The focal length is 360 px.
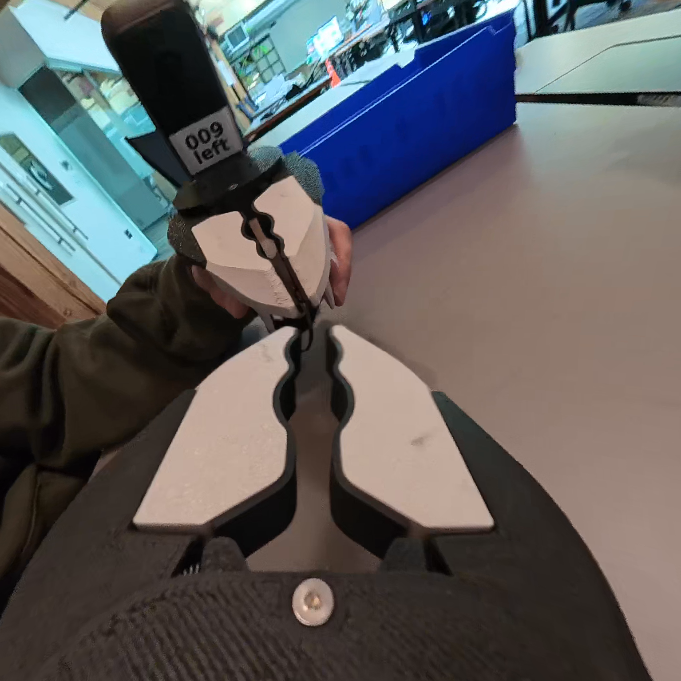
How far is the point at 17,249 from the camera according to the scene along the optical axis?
29.16 inches

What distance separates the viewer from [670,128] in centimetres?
29.2

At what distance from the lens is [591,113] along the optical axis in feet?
1.22

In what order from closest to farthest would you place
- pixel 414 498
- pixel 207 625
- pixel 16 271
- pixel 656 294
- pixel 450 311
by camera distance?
pixel 207 625
pixel 414 498
pixel 656 294
pixel 450 311
pixel 16 271

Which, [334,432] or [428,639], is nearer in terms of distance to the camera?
[428,639]

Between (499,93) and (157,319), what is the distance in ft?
1.41

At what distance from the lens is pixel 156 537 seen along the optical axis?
5.8 centimetres

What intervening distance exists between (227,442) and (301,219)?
0.391 feet

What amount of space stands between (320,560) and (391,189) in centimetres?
39.2

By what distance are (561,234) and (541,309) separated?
0.248ft

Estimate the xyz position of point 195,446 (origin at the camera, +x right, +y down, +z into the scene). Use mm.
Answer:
(-32, 23, 75)

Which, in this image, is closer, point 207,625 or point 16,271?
point 207,625

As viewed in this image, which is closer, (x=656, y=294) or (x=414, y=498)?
(x=414, y=498)

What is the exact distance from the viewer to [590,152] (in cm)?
31.9

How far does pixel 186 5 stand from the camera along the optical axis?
16.6 centimetres

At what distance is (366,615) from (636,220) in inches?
11.08

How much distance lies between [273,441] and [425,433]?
0.114 feet

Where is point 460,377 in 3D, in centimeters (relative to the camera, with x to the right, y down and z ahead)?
(6.7, 2.2, 20.9)

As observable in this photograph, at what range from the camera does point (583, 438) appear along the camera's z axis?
0.516 ft

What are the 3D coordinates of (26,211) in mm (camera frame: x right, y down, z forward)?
(-3066, -1251, 3305)

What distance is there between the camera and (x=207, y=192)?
206mm

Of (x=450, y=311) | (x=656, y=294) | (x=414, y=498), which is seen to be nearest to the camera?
(x=414, y=498)

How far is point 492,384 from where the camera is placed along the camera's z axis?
0.645ft
